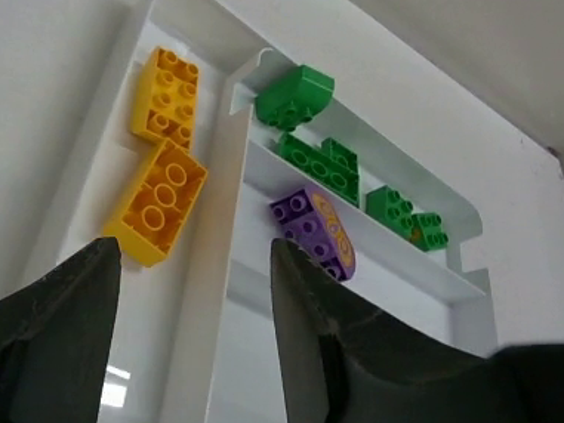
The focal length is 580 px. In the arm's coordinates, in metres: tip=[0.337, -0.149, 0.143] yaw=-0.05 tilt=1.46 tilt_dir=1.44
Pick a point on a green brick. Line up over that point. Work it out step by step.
Green brick: pixel (289, 104)
Spot straight below the gripper: (12, 361)
Gap right in the image: about 0.141 m
Gap up in the image: about 0.185 m
Image right, in the arm's axes = (cos(yaw), sin(yaw)) = (cos(-0.05), sin(-0.05)) = (0.999, -0.050)
Image up, in the arm's axes = (-sin(yaw), cos(yaw)) = (0.050, 0.999)
Move = gap right * image right + gap up * image up = 0.141 * (0.999, -0.050) + 0.185 * (0.050, 0.999) = (0.150, 0.178) m
New position = tip + move = (0.337, -0.149) + (0.150, 0.178) = (0.487, 0.029) m
Length of the move = sqrt(0.150^2 + 0.178^2) = 0.233 m
Lined up to begin with (within 0.02 m)? 0.233 >= 0.02, so no
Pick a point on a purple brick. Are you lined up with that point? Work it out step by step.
Purple brick: pixel (305, 215)
Spot straight below the gripper: (12, 361)
Gap right in the image: about 0.156 m
Gap up in the image: about 0.109 m
Image right, in the arm's axes = (cos(yaw), sin(yaw)) = (cos(-0.05), sin(-0.05)) = (0.999, -0.050)
Image up, in the arm's axes = (-sin(yaw), cos(yaw)) = (0.050, 0.999)
Move = gap right * image right + gap up * image up = 0.156 * (0.999, -0.050) + 0.109 * (0.050, 0.999) = (0.161, 0.101) m
New position = tip + move = (0.337, -0.149) + (0.161, 0.101) = (0.498, -0.048) m
Length of the move = sqrt(0.161^2 + 0.101^2) = 0.190 m
Lined up (within 0.02 m)? 0.190 >= 0.02, so no
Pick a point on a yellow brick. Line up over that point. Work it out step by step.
Yellow brick: pixel (148, 219)
Spot straight below the gripper: (12, 361)
Gap right in the image: about 0.051 m
Gap up in the image: about 0.077 m
Image right, in the arm's axes = (cos(yaw), sin(yaw)) = (cos(-0.05), sin(-0.05)) = (0.999, -0.050)
Image up, in the arm's axes = (-sin(yaw), cos(yaw)) = (0.050, 0.999)
Move = gap right * image right + gap up * image up = 0.051 * (0.999, -0.050) + 0.077 * (0.050, 0.999) = (0.055, 0.074) m
New position = tip + move = (0.337, -0.149) + (0.055, 0.074) = (0.392, -0.075) m
Length of the move = sqrt(0.055^2 + 0.074^2) = 0.092 m
Lined up to begin with (within 0.02 m)? 0.092 >= 0.02, so no
